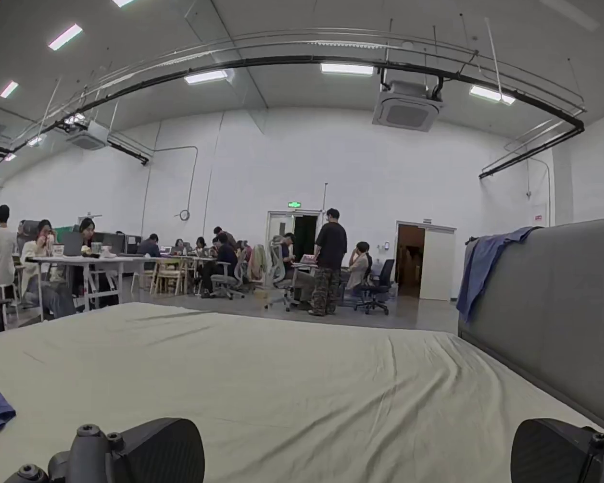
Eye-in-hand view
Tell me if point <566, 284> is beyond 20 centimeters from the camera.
Yes.
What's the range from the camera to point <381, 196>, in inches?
Approx. 284.8 inches.
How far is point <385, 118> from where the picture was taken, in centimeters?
Approx. 421.4 centimeters.
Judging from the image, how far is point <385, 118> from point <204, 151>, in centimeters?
Approx. 597.3 centimeters.
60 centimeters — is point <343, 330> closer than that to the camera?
No.
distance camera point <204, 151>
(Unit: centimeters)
Approx. 816.1 centimeters.
